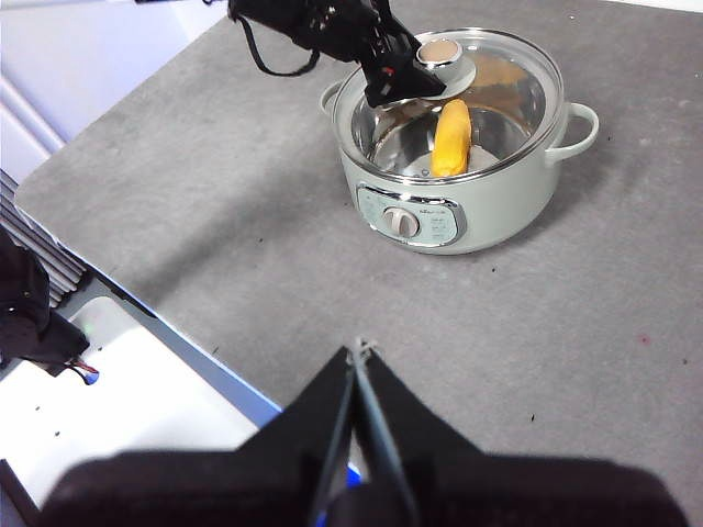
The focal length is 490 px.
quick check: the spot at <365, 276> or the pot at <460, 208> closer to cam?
pot at <460, 208>
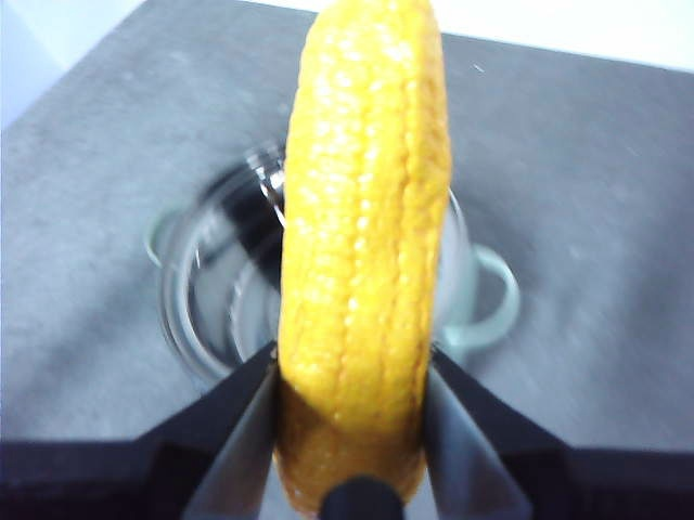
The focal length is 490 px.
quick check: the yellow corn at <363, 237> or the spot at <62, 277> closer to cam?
yellow corn at <363, 237>
